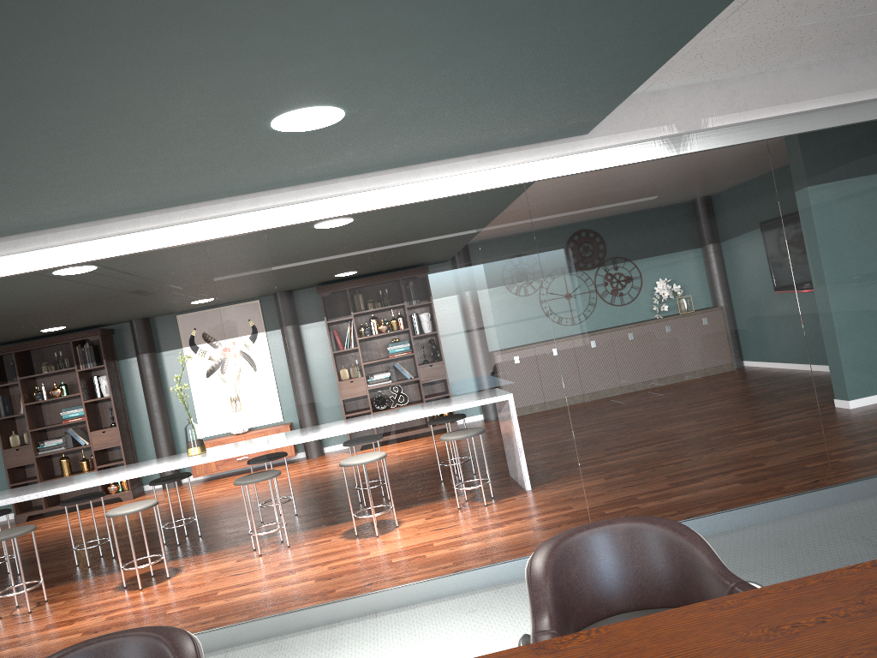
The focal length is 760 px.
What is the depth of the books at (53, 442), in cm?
874.7
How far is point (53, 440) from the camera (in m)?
8.738
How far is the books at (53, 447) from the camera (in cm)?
874.5
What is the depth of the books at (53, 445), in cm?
874.5
